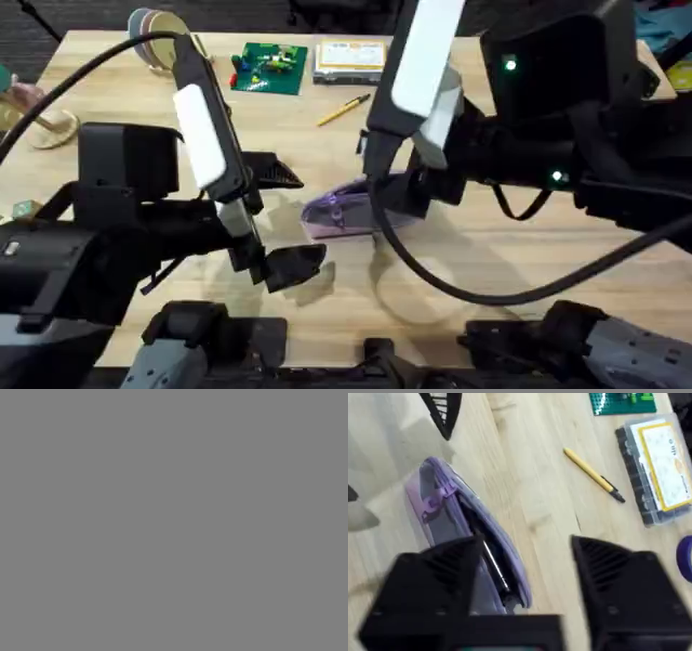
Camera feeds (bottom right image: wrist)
The spot at (388, 526) vs the spot at (501, 444), which is nearer the lens? -> The spot at (388, 526).
Quick one: depth of the spot at (348, 433)? A rough figure will do. -> About 0.34 meters.
The spot at (569, 494) and the spot at (359, 416): distance? A rough figure will do. -> About 0.32 meters.
Is the spot at (359, 416) in front of the spot at (569, 494), as seen from the camera? Write 1 for yes and 0 for no. -> 1
